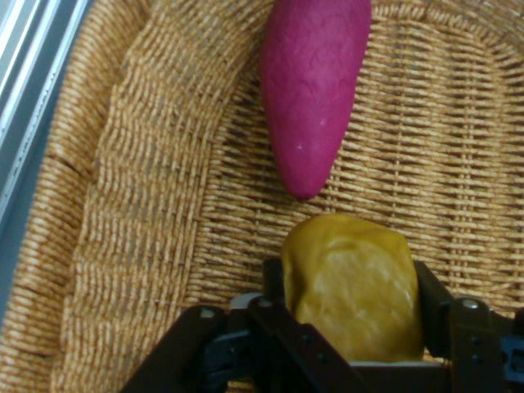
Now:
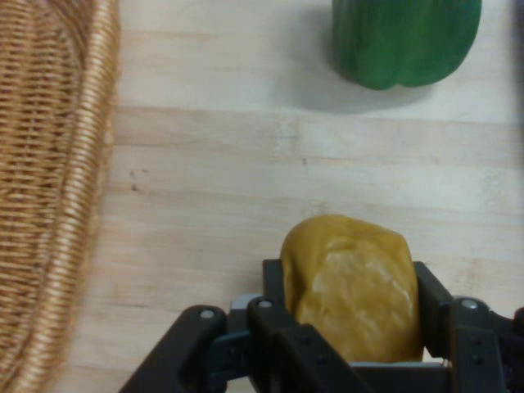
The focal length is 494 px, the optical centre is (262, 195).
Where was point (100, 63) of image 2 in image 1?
out of view
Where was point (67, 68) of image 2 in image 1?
out of view
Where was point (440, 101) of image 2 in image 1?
out of view
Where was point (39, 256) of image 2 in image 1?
out of view
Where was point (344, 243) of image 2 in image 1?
moved
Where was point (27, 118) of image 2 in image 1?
[520, 192]
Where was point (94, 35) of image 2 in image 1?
out of view
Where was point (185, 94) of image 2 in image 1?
out of view
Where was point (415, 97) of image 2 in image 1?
out of view
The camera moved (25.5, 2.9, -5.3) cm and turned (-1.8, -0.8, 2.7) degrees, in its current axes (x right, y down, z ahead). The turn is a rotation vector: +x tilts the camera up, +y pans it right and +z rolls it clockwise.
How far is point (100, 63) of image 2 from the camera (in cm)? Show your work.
Match in image 1: out of view, so can't triangulate
Depth ≈ 21.3 cm
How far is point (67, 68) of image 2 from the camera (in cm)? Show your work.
Match in image 1: out of view, so can't triangulate
Depth ≈ 28.7 cm
